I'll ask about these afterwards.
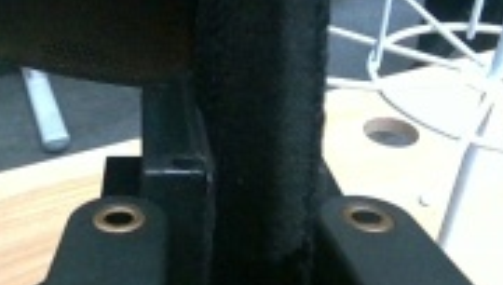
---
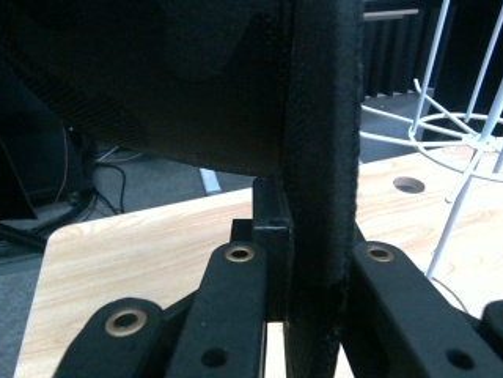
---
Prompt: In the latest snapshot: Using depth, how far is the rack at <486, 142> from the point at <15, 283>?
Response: about 4.4 ft

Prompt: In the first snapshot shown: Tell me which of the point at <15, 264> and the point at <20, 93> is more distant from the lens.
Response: the point at <20, 93>

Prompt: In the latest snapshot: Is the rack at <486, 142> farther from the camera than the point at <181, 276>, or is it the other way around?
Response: the point at <181, 276>

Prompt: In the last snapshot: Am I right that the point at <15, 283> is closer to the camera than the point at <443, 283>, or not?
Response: no

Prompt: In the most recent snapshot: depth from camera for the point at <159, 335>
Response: about 0.2 ft

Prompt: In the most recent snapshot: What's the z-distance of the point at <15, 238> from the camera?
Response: about 3.7 ft

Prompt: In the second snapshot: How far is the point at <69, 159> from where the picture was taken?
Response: about 4.3 ft

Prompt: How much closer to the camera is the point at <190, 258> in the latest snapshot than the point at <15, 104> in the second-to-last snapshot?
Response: 3.7 ft

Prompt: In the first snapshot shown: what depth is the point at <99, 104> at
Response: about 5.2 ft

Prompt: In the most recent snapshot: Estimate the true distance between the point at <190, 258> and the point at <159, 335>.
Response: about 1.2 ft

